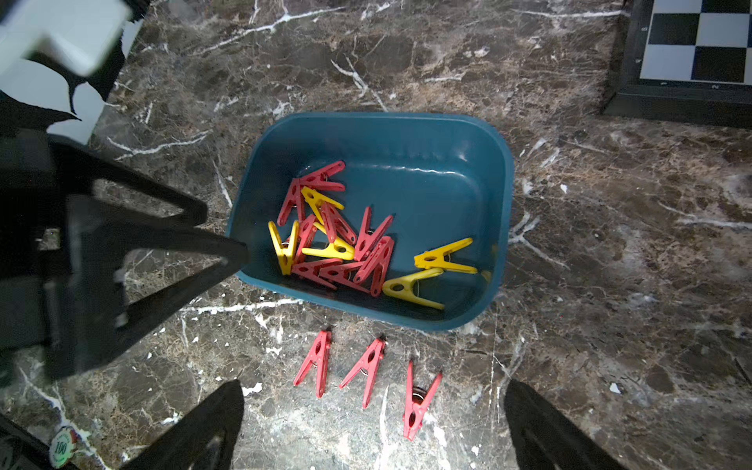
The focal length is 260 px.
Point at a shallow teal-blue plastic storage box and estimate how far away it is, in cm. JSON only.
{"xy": [429, 170], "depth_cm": 28.1}
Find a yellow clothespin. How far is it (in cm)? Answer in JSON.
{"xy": [429, 260], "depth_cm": 25.1}
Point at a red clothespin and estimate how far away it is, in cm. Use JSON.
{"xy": [317, 358], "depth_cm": 25.6}
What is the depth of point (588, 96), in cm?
26.1
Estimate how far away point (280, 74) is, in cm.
38.6
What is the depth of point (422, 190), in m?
0.28
